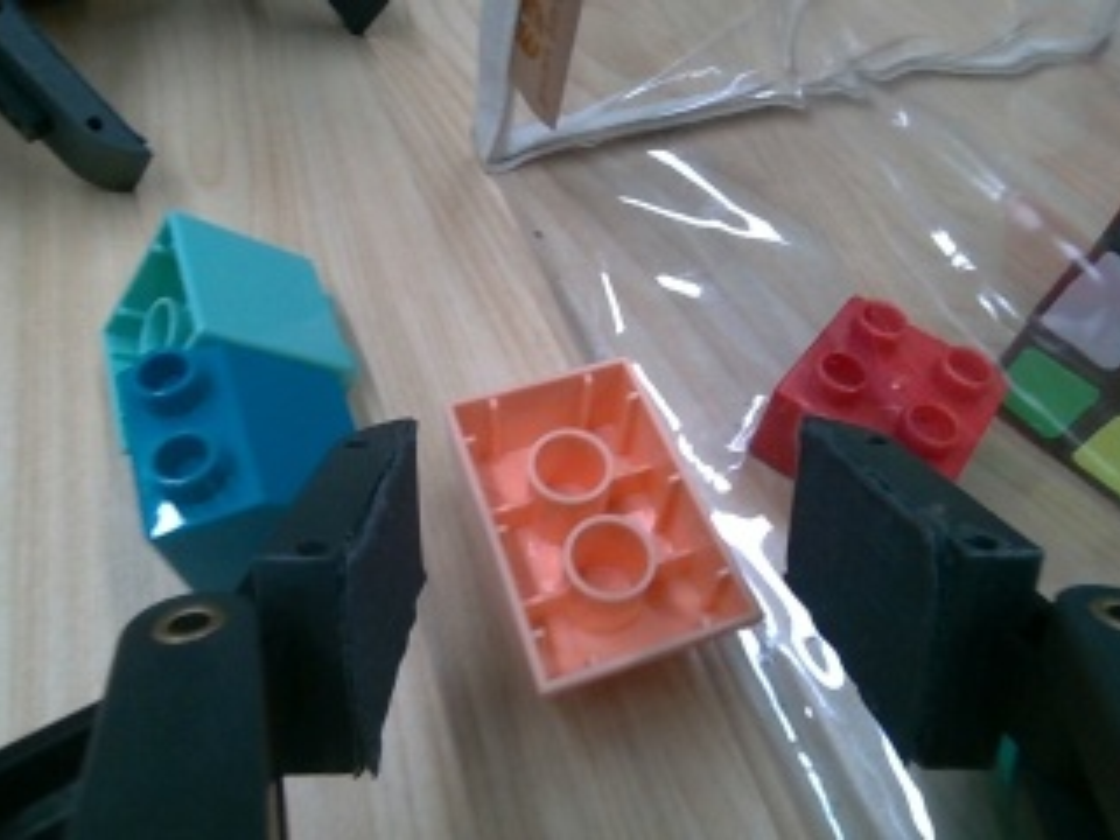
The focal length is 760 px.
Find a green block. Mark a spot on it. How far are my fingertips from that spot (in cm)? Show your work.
Where the fingertips would meet: pixel (601, 464), depth ≈ 11.2 cm
Green block: pixel (225, 288), depth ≈ 12.9 cm
Forward = object depth − fingertip depth = 12.9 − 11.2 = 1.7 cm
Right of the fingertips ≈ -6.2 cm
Down from the fingertips ≈ -2.9 cm
Total distance = √(forward² + right² + down²) = √(1.7² + (-6.2)² + (-2.9)²) = 7.1 cm
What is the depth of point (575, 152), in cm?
19.5
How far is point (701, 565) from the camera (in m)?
0.109
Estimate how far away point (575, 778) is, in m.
0.113
